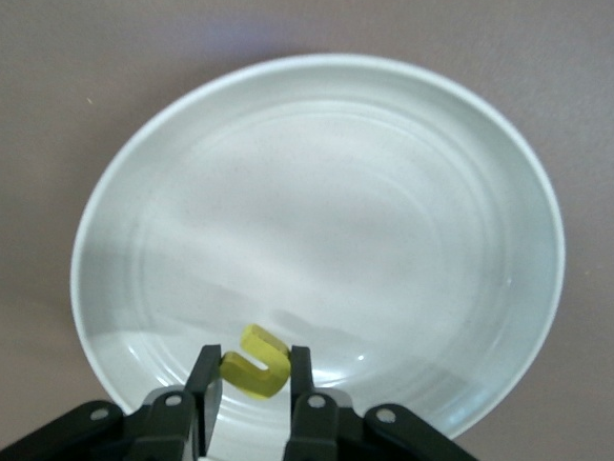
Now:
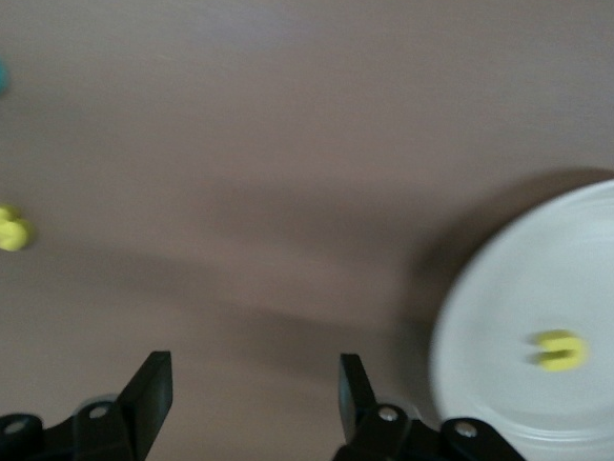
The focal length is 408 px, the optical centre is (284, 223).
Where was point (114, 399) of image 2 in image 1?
on the gripper
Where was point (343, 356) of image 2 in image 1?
on the gripper
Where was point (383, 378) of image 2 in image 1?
[48, 315]
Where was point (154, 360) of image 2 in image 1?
on the gripper
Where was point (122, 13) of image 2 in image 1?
out of view
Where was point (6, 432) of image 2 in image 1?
on the gripper
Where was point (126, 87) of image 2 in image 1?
out of view
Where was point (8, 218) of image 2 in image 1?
out of view
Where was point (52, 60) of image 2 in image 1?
out of view
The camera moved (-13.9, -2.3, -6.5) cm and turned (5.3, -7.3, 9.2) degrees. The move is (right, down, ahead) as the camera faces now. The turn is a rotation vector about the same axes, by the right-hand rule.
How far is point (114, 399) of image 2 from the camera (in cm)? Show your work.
In image 1: it moves with the camera, so can't triangulate
Estimated depth ≈ 12.2 cm
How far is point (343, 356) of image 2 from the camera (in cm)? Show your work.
In image 1: it moves with the camera, so can't triangulate
Estimated depth ≈ 14.9 cm
